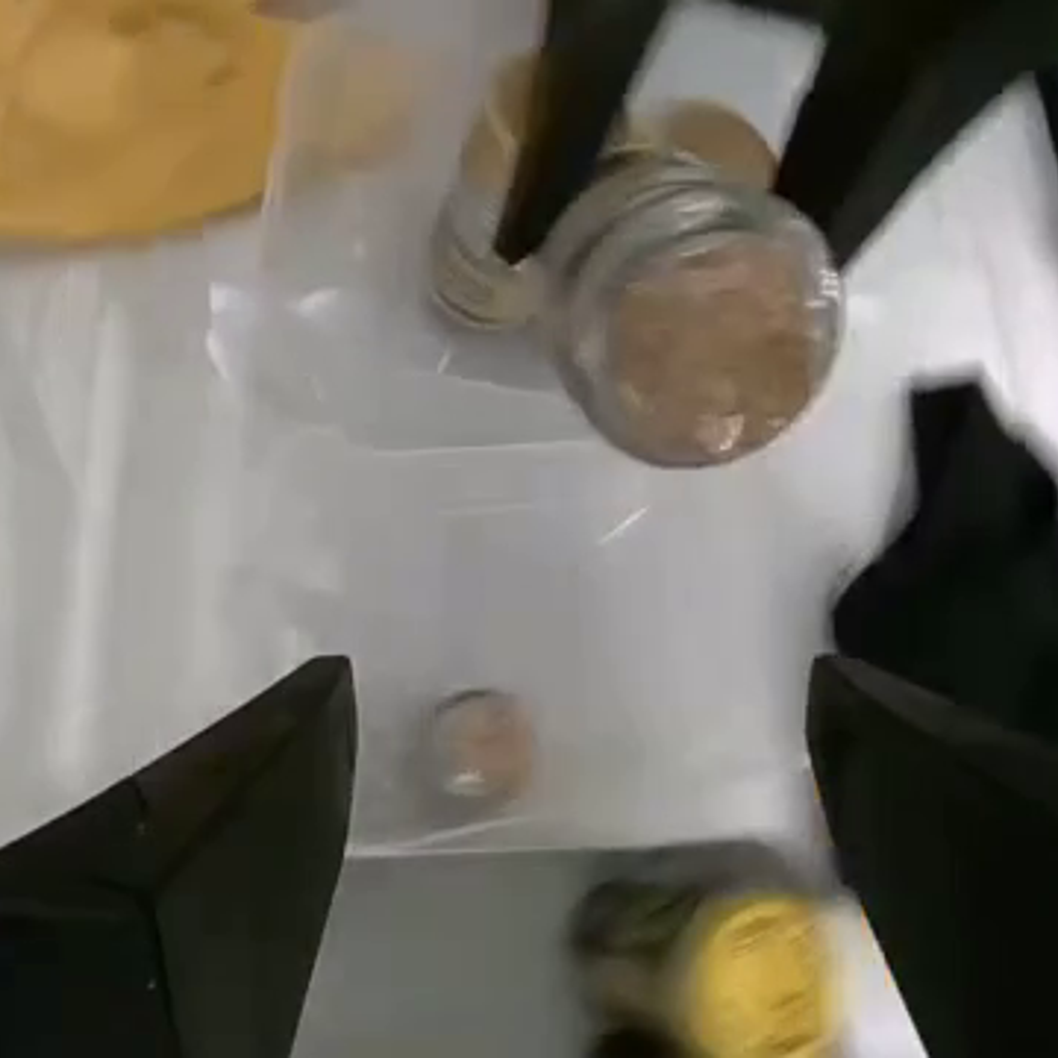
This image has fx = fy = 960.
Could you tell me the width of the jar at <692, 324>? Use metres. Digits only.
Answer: 0.044
